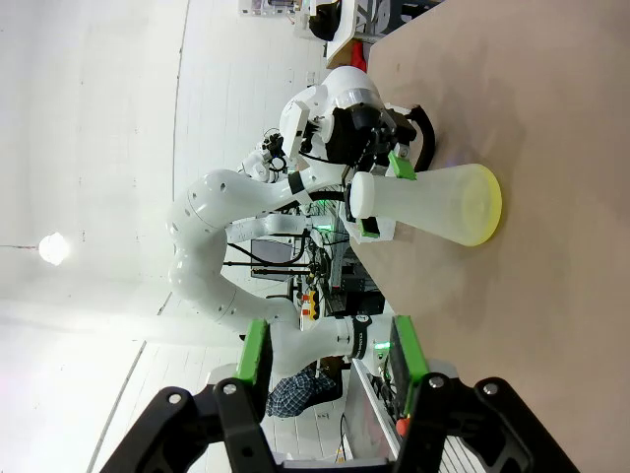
the flask at <422, 202> camera range: 0.34 meters
the point at <411, 84> z-depth: 0.64 meters
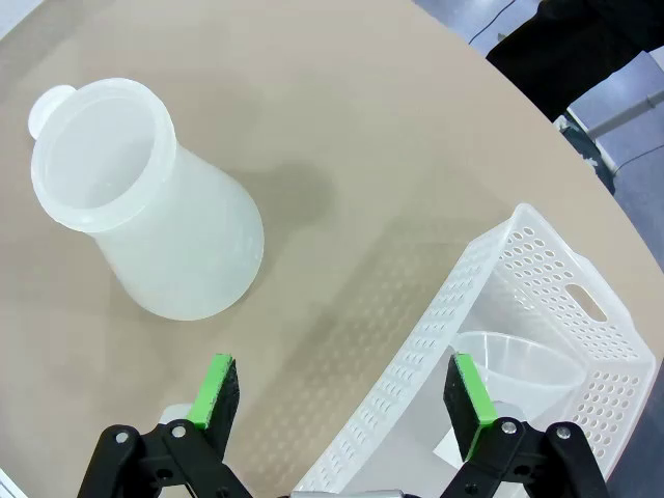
the point at <72, 112> camera range: 0.09 meters
the point at <237, 335> z-depth: 0.25 meters
